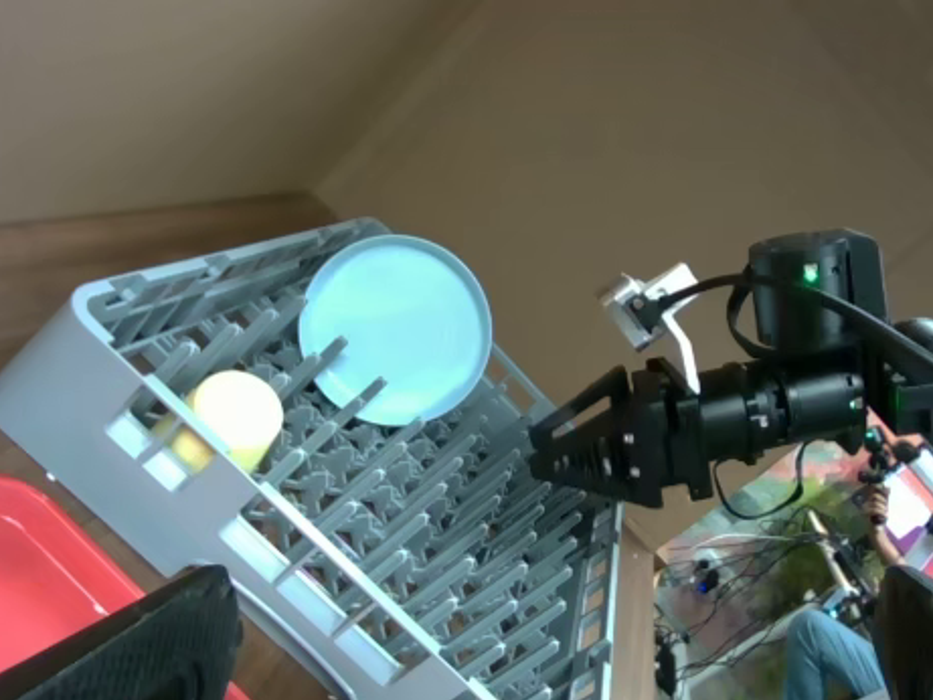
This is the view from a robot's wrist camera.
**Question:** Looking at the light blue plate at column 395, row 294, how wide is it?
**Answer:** 18.4cm

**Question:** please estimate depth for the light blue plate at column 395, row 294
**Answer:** 65.9cm

